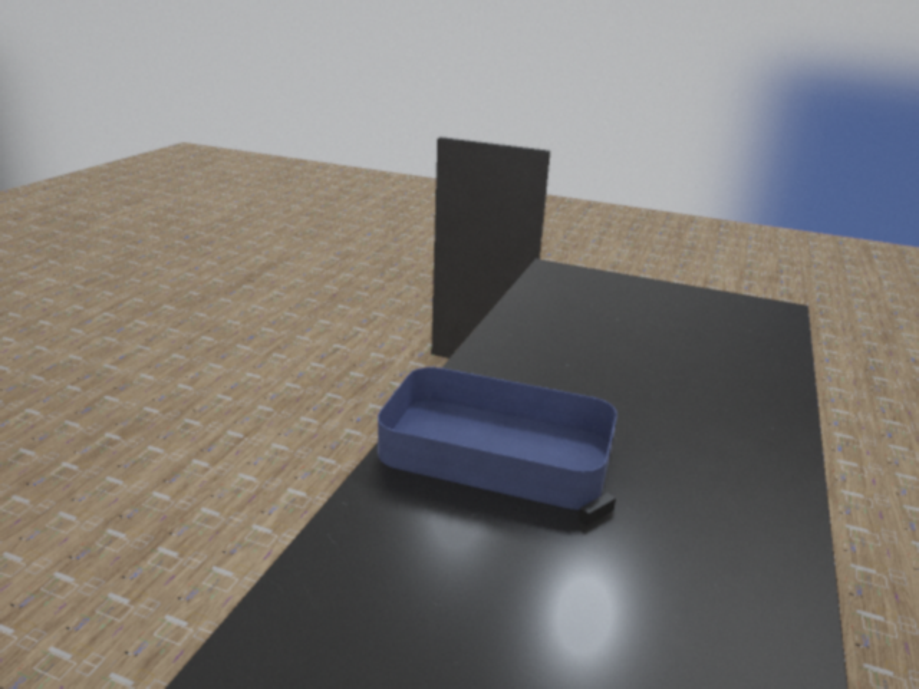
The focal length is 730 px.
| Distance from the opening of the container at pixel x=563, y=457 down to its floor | 6.6 cm |
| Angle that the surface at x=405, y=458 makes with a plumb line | 0° |
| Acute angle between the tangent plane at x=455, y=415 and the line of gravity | 90° |
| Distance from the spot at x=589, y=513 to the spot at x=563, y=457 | 15.8 cm |
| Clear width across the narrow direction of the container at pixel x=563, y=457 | 20.2 cm |
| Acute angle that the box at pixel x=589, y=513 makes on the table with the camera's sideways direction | 38° |
